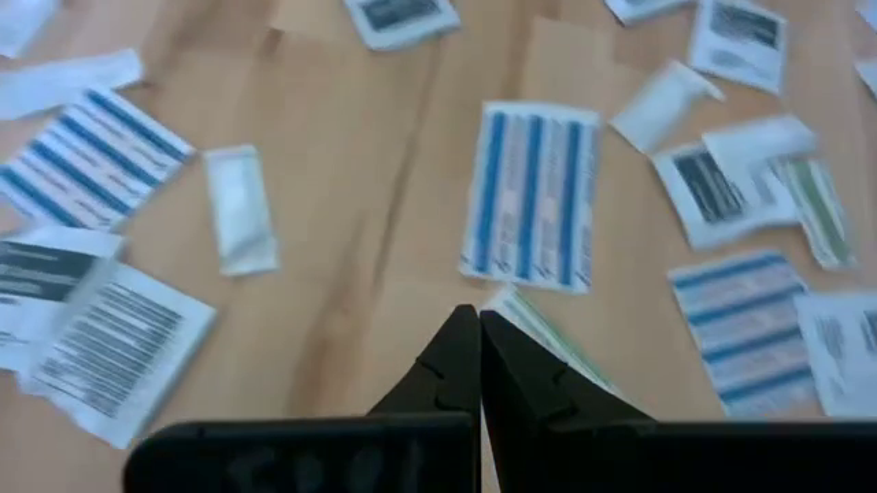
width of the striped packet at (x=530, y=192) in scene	54 mm
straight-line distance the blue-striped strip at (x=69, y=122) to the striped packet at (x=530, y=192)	209 mm
